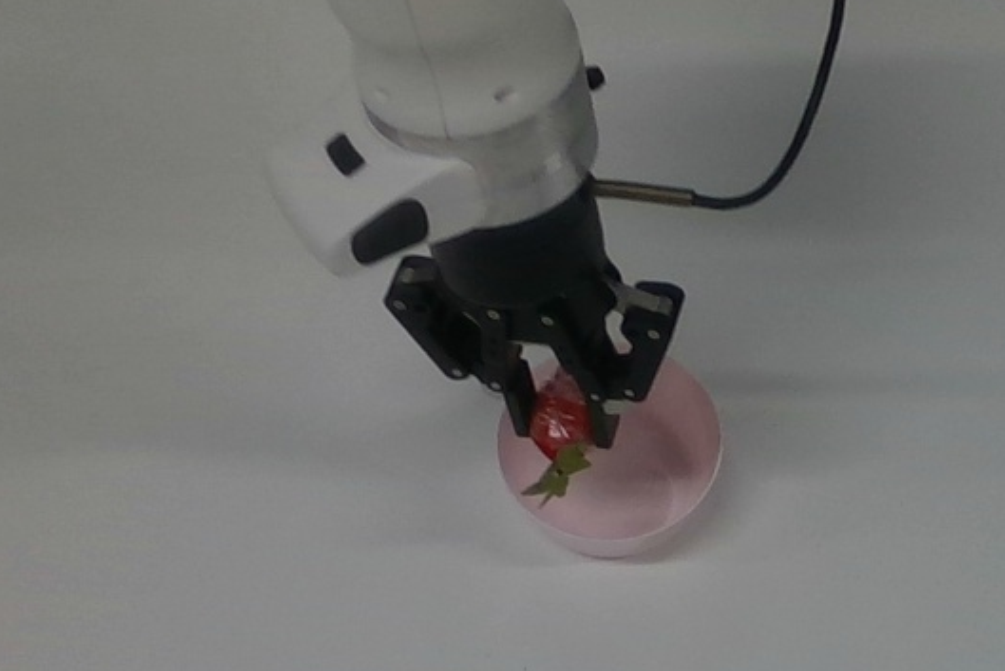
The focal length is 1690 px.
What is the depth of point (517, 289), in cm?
70.3
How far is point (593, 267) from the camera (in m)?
0.722
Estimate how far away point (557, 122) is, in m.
0.641
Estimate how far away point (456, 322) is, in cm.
80.1
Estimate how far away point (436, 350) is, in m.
0.790
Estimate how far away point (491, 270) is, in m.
0.694
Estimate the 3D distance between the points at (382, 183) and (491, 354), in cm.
14.9
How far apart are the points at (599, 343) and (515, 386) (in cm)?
5.5
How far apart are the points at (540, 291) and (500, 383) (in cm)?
10.2
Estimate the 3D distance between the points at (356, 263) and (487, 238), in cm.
5.7
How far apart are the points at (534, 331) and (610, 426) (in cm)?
7.5
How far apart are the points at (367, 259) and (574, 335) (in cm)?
13.0
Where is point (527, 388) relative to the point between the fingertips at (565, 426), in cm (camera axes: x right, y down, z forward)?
-1.7, -1.8, -1.1
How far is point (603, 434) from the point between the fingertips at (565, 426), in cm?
2.7
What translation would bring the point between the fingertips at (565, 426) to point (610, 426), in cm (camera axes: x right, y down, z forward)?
2.4, 0.1, -1.9
